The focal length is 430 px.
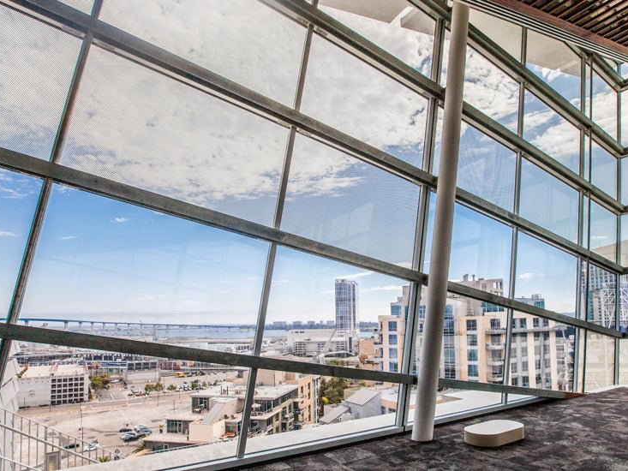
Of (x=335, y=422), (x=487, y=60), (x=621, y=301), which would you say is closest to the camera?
(x=335, y=422)

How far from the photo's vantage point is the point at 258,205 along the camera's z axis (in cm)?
516

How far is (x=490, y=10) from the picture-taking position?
5.56m

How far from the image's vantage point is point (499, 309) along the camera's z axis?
7957mm

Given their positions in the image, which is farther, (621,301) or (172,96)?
(621,301)

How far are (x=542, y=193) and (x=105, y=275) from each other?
28.5 feet

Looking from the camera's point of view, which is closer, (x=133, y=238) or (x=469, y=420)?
(x=133, y=238)

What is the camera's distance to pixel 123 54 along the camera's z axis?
445 cm

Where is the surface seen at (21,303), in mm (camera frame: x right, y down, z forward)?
(-2481, 581, 3810)

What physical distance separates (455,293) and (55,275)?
5.76 metres

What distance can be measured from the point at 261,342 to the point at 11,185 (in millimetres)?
2848

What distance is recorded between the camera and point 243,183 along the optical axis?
5085 millimetres

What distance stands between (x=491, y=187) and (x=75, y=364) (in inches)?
282

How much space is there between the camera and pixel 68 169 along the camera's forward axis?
158 inches

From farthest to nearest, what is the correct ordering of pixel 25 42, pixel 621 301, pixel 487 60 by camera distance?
pixel 621 301 → pixel 487 60 → pixel 25 42

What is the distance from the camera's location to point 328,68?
5.93 metres

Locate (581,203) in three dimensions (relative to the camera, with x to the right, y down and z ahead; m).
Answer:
(6.63, -0.80, 10.19)

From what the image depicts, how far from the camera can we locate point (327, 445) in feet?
17.4

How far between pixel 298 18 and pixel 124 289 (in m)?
4.02

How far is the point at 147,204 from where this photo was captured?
443 cm

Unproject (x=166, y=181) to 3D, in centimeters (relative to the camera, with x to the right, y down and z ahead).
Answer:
(-153, -56, 459)

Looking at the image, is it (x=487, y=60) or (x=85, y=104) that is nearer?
(x=85, y=104)

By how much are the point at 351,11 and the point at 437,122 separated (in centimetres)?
222
